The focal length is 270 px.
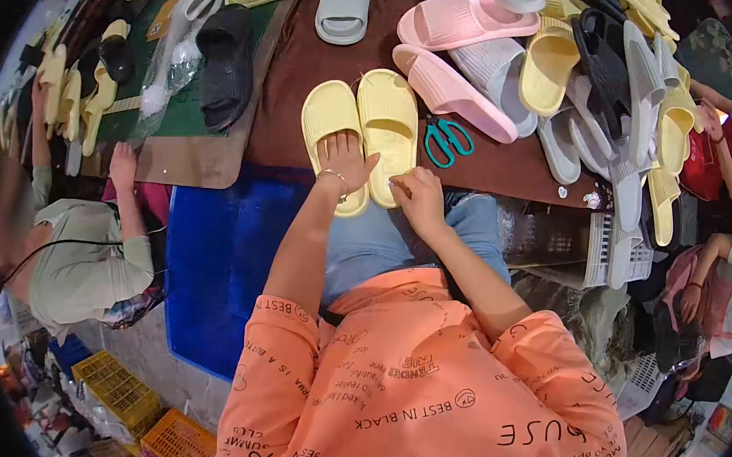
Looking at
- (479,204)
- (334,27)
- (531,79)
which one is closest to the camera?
(531,79)

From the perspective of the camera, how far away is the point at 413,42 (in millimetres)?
359

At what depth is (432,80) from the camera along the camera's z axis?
36.3cm

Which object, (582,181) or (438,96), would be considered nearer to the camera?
(438,96)

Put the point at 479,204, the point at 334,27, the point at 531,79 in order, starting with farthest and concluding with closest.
the point at 479,204
the point at 334,27
the point at 531,79

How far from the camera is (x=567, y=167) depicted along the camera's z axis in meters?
0.436

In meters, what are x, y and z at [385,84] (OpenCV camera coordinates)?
(0.032, -0.258, 0.431)

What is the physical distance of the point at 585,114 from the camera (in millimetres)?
350

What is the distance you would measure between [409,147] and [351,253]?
0.688 ft

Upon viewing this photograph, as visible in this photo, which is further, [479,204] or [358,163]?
[479,204]

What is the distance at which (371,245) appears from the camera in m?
0.469

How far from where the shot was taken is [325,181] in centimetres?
37.2

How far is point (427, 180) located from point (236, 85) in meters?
0.408

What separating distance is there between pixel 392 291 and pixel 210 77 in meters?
0.541

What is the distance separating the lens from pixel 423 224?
0.406 metres

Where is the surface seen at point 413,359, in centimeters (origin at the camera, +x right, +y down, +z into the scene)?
(5.0, 14.3, 26.3)

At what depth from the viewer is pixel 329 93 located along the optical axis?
17.15 inches

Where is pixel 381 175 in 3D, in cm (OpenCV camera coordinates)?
(2.7, -9.3, 46.2)

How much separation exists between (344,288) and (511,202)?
2.534 ft

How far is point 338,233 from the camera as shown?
0.470 metres

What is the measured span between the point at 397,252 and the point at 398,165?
156 millimetres

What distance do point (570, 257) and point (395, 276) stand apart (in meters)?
0.989
